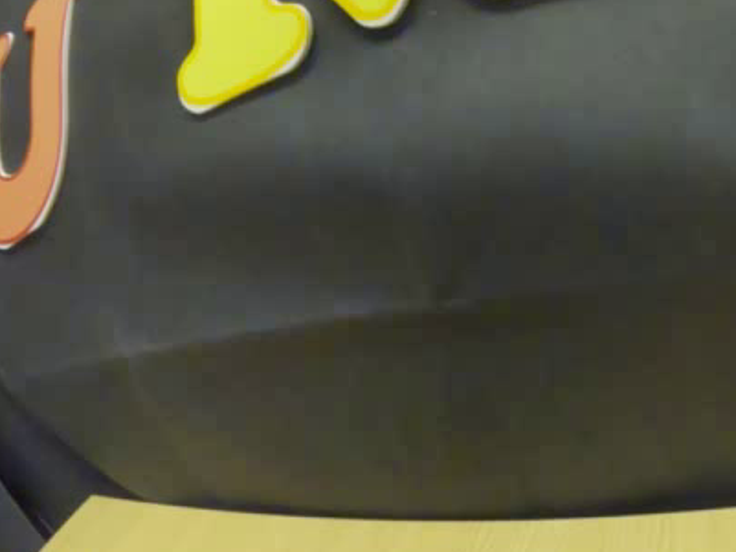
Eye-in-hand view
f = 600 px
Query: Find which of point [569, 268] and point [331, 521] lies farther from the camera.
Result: point [331, 521]
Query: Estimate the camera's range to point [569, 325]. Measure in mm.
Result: 285
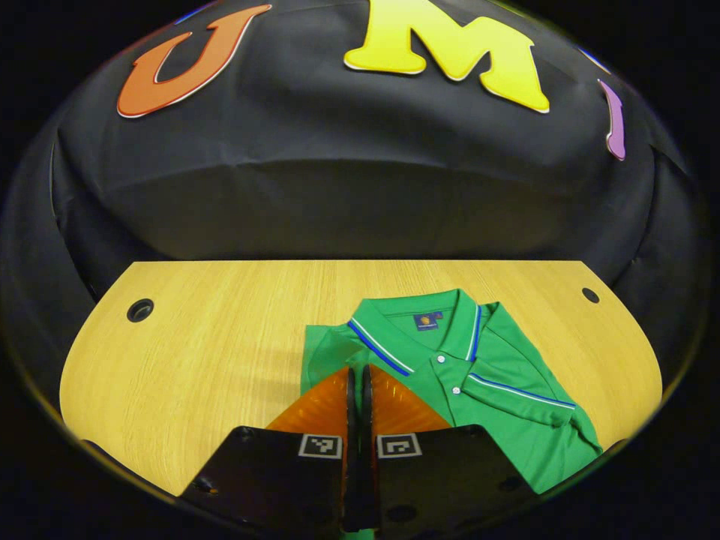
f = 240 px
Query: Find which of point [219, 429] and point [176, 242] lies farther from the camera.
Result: point [176, 242]
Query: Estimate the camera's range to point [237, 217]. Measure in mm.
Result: 317
